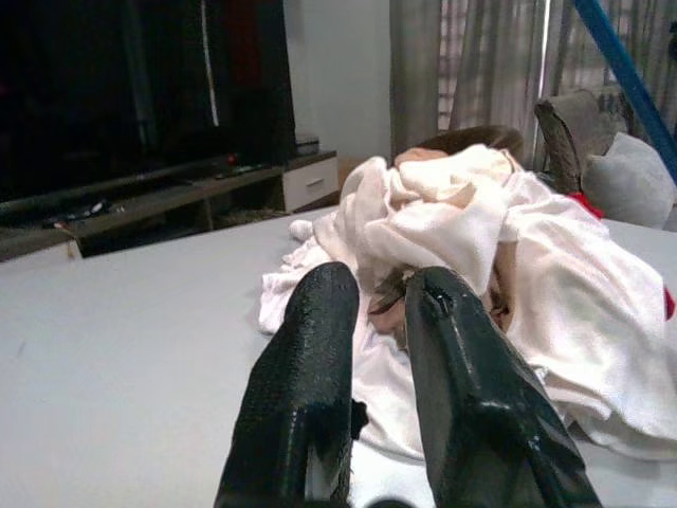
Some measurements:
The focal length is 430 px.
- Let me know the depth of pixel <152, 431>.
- 29.6 centimetres
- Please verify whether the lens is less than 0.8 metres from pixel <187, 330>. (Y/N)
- Y
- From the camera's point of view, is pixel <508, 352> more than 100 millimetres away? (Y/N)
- N
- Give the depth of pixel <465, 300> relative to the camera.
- 8.0 centimetres
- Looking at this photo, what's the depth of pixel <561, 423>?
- 6.2 centimetres
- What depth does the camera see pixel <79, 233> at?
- 126.6 centimetres
